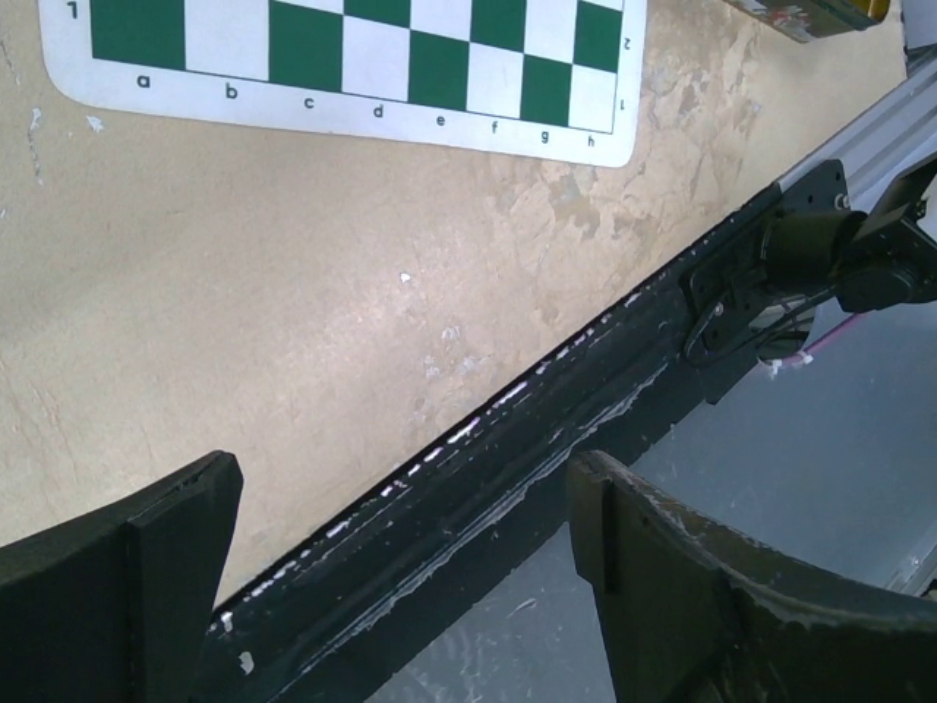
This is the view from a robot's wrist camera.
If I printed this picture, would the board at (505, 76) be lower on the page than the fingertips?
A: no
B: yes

A

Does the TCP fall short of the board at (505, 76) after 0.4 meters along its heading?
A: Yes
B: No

B

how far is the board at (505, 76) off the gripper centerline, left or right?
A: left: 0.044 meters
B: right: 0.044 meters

B

